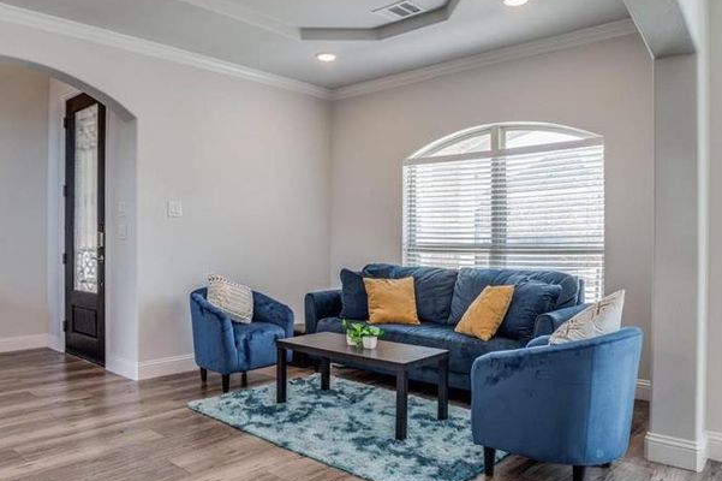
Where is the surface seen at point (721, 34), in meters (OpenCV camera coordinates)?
(1.85, -1.06, 3.20)

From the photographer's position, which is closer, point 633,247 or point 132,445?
point 132,445

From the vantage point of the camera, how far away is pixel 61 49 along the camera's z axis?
13.4 ft

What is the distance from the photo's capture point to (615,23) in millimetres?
4376

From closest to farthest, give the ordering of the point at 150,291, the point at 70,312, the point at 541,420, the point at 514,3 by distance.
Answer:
the point at 541,420 < the point at 514,3 < the point at 150,291 < the point at 70,312

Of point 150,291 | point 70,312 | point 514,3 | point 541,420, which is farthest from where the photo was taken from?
point 70,312

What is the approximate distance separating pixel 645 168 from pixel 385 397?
8.10 feet

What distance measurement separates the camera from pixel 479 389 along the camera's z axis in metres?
2.88

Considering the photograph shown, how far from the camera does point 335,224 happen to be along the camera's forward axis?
6281mm

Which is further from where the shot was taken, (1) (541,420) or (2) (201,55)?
(2) (201,55)

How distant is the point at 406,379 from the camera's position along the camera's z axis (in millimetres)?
3353

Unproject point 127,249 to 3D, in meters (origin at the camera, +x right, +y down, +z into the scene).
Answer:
(-1.94, 0.08, 4.68)

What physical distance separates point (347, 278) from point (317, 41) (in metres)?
2.03

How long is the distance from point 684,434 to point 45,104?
6220 mm

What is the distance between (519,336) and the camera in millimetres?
4129

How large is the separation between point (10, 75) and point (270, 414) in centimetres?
453

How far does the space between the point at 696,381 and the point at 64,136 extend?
5.71m

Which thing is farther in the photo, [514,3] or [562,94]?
[562,94]

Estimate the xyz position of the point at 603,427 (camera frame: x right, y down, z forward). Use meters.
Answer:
(1.09, 0.84, 2.72)

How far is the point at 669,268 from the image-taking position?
318cm

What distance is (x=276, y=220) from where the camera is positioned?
5760mm

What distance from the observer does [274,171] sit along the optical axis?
5.75 meters

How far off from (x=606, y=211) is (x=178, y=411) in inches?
134
